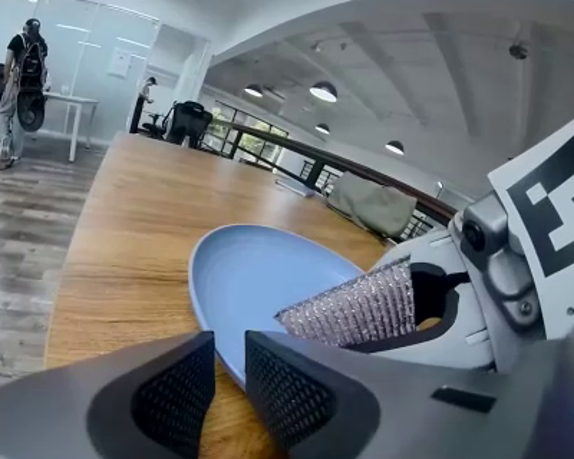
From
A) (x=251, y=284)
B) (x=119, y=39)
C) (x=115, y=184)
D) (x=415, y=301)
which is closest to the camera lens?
(x=415, y=301)

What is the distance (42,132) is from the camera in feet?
6.14

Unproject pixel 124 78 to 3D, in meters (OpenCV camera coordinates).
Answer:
(-2.463, -2.492, 2.366)

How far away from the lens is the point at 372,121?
239.61 inches

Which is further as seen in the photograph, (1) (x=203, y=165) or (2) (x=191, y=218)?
(1) (x=203, y=165)

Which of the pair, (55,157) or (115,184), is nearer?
(115,184)

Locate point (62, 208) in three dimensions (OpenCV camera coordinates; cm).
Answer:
(-162.3, -15.5, 104.4)

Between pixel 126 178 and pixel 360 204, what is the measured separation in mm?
766

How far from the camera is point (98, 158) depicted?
213.1 cm

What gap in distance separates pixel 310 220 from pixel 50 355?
57.0 centimetres

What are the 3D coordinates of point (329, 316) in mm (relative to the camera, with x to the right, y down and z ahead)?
(27, 53, 129)

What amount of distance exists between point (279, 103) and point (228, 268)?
7.07 m

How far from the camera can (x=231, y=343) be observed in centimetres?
13.5

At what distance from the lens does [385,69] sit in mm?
3738

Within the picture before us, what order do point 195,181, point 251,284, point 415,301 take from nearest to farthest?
1. point 415,301
2. point 251,284
3. point 195,181

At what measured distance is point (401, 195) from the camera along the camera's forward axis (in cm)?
77.8

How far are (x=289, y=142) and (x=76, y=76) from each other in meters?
3.56

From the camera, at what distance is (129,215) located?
0.21 meters

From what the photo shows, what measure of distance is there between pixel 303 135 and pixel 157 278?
22.880 feet

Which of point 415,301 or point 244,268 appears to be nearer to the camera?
point 415,301

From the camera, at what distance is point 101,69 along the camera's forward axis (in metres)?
2.06

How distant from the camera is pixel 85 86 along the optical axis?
6.631ft

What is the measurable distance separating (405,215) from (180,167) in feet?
2.44
